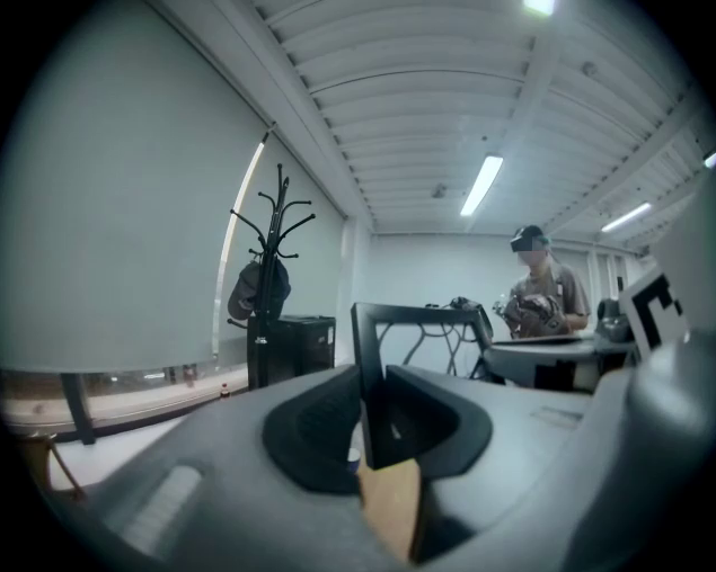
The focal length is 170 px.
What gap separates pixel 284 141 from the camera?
1.130 m

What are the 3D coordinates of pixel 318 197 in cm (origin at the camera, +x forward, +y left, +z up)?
(175.2, 44.7, 99.0)

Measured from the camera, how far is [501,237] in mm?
2603

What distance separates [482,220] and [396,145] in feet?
6.918

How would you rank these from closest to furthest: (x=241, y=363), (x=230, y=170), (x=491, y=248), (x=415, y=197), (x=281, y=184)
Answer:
(x=281, y=184), (x=230, y=170), (x=241, y=363), (x=415, y=197), (x=491, y=248)

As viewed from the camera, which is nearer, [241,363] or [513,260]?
[241,363]

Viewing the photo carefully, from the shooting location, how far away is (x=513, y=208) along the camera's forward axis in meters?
1.978

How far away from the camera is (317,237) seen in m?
1.786

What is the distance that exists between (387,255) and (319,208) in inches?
67.70

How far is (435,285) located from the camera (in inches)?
112.95

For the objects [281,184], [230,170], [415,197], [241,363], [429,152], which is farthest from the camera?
[415,197]

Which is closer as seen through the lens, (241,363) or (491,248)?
(241,363)

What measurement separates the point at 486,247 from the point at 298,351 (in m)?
3.462

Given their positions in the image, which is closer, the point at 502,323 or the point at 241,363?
the point at 241,363

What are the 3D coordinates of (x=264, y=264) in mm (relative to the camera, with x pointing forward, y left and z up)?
(651, 386, 89)

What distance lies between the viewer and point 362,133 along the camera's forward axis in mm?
1319

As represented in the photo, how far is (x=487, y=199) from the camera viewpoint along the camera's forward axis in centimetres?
195.3

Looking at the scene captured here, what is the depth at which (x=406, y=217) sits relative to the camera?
2.871m

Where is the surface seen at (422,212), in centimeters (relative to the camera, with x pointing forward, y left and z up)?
(261.7, -107.8, 124.8)

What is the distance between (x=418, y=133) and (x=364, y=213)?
1.429 m

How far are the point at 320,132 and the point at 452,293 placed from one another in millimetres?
2974

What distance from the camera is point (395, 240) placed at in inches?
124.49

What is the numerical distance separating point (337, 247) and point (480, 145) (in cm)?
207.6
